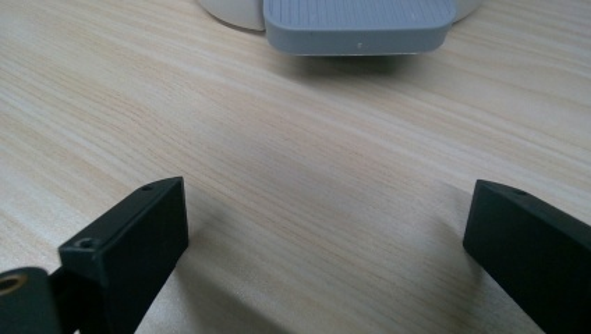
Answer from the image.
Out of the spot at (95, 107) and the spot at (191, 320), which is closer in?

the spot at (191, 320)

What is the true 3D distance from the spot at (112, 169) to the pedal at pixel (358, 24)?

10.2 centimeters

How far back from the lens is the pedal at pixel (358, 24)?

10.0 centimeters

Distance from the spot at (95, 107) to the spot at (409, 262)?

13.5 centimeters

Give me the range from the camera to the spot at (112, 169).

11.2 centimeters

